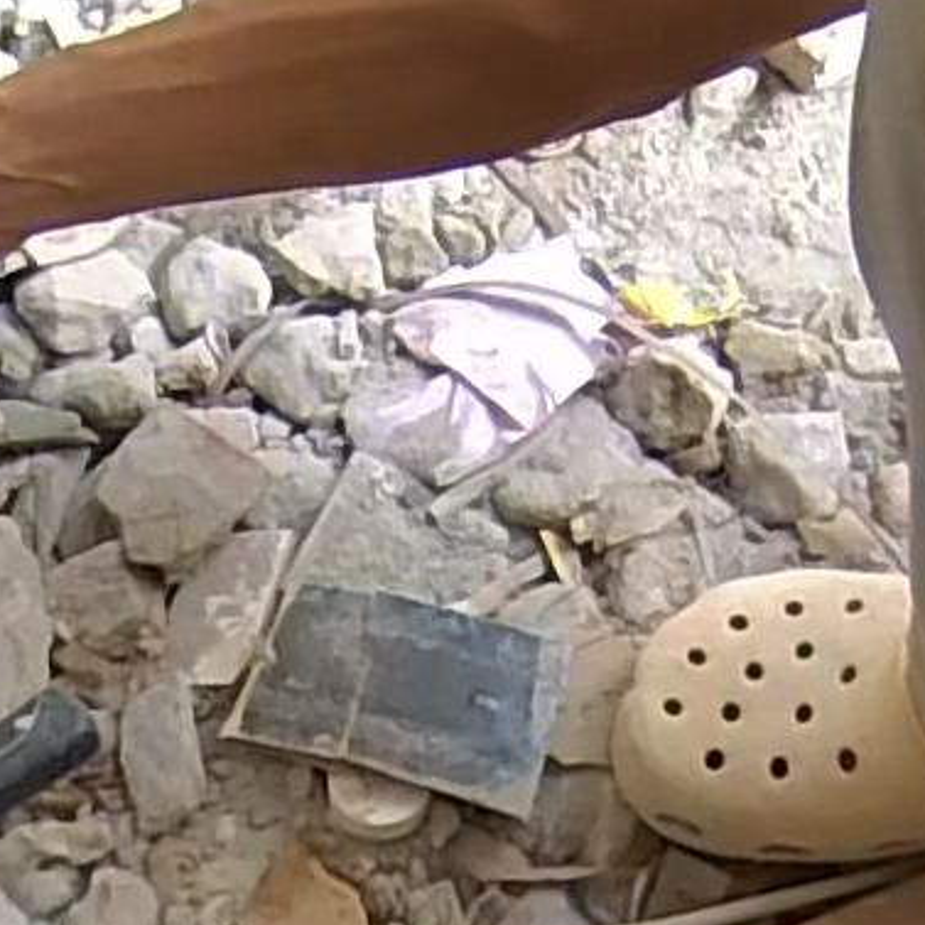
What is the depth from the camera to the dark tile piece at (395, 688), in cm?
57.1
